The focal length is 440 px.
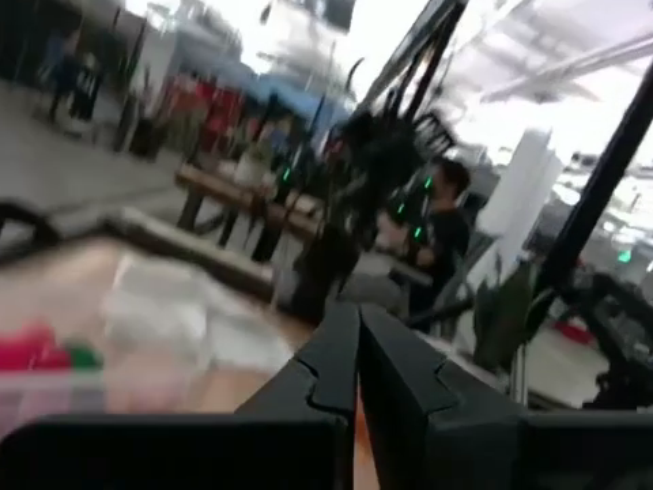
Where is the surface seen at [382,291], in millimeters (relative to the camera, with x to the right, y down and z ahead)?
(97, 81, 759)

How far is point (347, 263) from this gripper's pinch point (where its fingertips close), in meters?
0.635

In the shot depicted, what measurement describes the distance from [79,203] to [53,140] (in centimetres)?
182.7

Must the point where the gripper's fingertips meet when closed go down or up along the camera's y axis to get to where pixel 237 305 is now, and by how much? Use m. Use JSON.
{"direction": "down", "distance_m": 0.069}

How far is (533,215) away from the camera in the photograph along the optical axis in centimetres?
347.3

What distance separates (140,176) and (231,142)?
1.104m

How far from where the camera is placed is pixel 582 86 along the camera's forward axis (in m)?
4.095

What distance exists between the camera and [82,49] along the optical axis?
4.533 m

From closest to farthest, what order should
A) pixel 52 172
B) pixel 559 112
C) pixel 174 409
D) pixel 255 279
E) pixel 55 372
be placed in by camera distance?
pixel 55 372
pixel 174 409
pixel 255 279
pixel 52 172
pixel 559 112

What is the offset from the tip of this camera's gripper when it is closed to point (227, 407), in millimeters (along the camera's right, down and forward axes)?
(-107, 141, 325)

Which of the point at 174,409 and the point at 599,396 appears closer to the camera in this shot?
the point at 174,409

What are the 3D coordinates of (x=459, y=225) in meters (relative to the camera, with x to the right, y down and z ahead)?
(0.694, -0.103, 2.309)

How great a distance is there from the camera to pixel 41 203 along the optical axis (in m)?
3.114

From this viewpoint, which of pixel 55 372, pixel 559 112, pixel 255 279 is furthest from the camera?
pixel 559 112

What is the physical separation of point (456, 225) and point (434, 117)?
1790 millimetres

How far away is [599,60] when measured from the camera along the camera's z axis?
3.856 m

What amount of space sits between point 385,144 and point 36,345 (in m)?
0.436

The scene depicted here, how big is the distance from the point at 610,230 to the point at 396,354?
518.4 centimetres

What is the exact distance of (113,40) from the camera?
4.680 metres

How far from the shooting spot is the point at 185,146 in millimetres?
4944

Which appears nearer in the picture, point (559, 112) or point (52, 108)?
point (559, 112)

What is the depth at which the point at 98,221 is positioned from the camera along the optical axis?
72.1 centimetres

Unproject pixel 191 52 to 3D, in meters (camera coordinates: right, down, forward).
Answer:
(-1.461, -2.079, 4.749)

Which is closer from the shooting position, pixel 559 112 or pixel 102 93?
pixel 559 112

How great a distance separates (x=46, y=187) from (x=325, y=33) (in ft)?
9.910

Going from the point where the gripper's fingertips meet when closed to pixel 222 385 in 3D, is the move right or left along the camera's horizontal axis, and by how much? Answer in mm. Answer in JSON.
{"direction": "left", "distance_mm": 120}

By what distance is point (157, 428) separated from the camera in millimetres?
34
